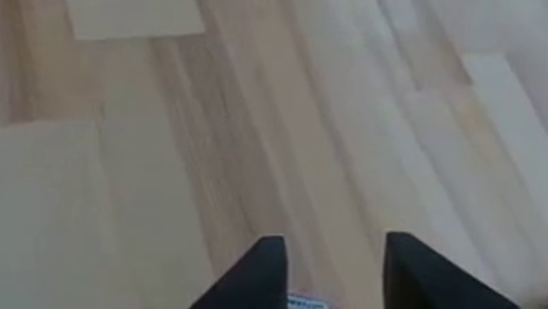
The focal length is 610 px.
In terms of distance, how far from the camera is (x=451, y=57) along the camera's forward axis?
23.1 centimetres

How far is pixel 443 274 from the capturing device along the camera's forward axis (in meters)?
0.086

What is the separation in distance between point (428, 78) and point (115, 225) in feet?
0.409

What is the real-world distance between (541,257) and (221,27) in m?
0.128

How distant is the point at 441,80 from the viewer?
224mm

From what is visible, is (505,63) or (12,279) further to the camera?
(505,63)

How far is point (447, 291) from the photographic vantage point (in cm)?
8.1

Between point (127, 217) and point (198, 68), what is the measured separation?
5.5 centimetres

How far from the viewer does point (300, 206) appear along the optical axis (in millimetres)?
178

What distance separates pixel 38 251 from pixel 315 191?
7.9 cm

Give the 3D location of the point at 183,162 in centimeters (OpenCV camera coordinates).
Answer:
(-2.5, 0.2, 17.1)

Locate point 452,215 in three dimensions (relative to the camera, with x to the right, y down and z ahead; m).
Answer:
(0.056, 0.019, 0.194)

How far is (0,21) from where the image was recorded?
6.84 inches

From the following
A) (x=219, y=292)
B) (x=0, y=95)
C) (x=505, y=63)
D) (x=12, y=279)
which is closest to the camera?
(x=219, y=292)

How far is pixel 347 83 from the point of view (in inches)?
8.14

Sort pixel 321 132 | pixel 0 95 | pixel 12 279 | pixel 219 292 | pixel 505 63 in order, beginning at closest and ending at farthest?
pixel 219 292, pixel 12 279, pixel 0 95, pixel 321 132, pixel 505 63

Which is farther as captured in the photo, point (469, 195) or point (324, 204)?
point (469, 195)

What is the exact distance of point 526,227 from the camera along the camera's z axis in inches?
7.97

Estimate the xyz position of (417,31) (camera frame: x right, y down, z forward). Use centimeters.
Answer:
(5.4, -4.6, 23.2)

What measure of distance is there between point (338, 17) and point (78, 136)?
104 mm

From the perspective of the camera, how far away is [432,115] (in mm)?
213

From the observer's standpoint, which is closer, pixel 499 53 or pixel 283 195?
pixel 283 195

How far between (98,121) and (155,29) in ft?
0.128
